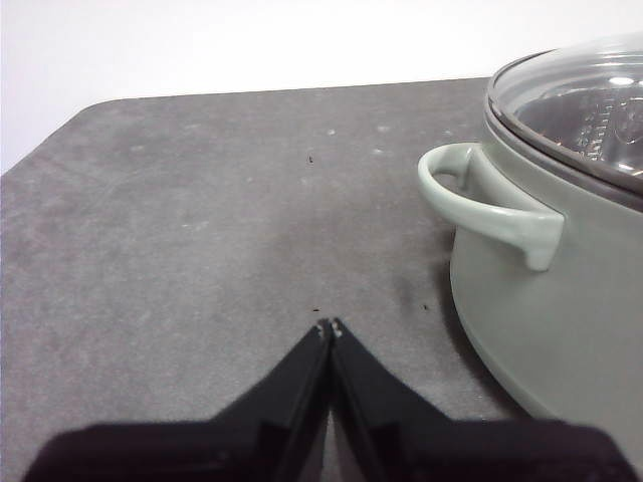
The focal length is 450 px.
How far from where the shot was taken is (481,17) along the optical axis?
70.8 cm

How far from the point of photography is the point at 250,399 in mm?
86

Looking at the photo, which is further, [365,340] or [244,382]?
[365,340]

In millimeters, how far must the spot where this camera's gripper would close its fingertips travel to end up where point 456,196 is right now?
80

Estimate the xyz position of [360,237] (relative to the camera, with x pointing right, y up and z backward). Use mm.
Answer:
(26, 4, -375)

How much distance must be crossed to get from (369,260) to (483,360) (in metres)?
0.13

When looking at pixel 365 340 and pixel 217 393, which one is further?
pixel 365 340

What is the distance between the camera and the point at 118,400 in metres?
0.25

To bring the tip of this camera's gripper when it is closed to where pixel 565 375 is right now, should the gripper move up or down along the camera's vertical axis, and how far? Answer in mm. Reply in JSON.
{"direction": "down", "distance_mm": 27}

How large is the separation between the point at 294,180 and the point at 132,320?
0.22m

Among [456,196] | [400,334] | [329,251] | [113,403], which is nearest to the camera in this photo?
[456,196]

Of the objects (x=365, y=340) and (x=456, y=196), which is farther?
(x=365, y=340)

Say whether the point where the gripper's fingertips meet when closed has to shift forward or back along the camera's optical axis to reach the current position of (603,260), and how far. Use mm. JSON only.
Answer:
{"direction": "forward", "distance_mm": 25}

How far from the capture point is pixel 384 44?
2.365 feet

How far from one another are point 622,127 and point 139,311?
33.4 centimetres

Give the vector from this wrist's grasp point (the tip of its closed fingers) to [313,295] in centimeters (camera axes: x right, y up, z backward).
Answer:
(-1.1, -1.1, -18.5)

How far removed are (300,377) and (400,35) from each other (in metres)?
0.72

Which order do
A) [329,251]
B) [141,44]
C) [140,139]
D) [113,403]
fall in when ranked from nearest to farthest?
[113,403]
[329,251]
[140,139]
[141,44]

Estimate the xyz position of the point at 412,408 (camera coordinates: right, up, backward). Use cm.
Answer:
(1.5, -3.0, -8.2)

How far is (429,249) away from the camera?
0.36 metres

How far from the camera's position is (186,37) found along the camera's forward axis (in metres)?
0.70

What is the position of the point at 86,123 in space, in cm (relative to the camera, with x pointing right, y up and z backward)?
(-34.4, 16.9, -65.1)

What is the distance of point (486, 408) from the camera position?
23.9 centimetres

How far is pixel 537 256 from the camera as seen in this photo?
0.17 meters

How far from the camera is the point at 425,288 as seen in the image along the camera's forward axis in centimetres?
31.9

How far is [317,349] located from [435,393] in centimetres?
16.3

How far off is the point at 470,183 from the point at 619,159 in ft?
0.44
